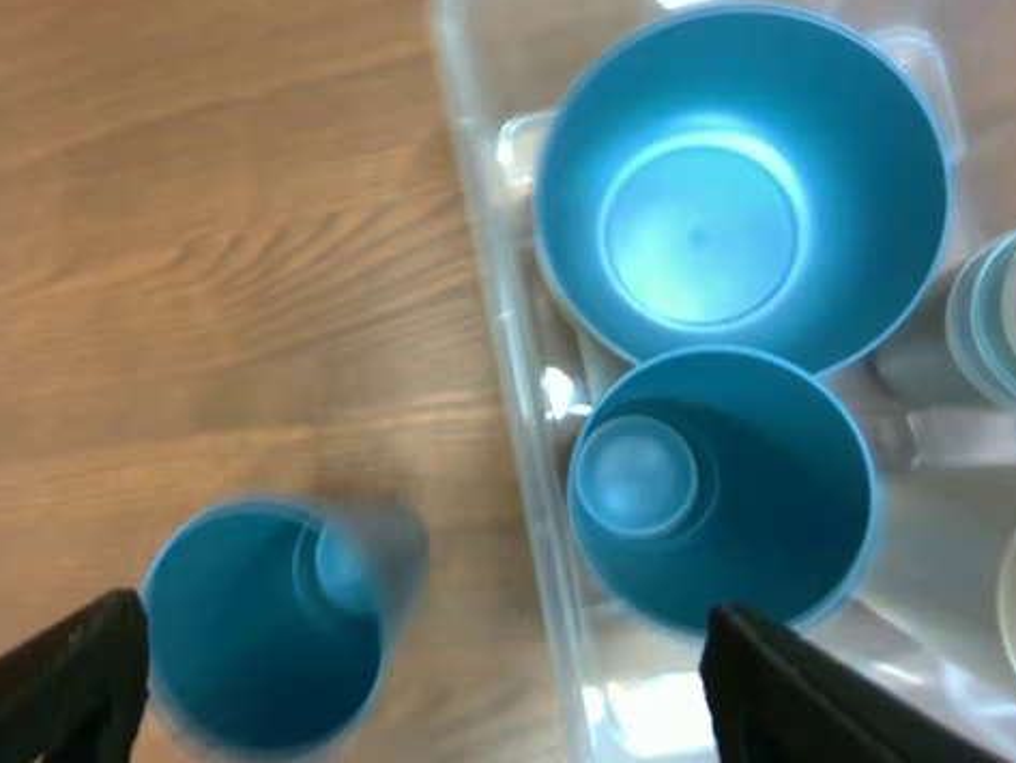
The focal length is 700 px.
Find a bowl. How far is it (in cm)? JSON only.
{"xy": [742, 181], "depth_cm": 35.6}
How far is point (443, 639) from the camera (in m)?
0.390
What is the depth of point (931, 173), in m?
0.285
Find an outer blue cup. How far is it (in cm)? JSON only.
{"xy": [263, 622], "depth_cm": 33.2}
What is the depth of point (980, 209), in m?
0.369
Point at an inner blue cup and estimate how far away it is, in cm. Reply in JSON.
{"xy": [720, 491], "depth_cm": 34.8}
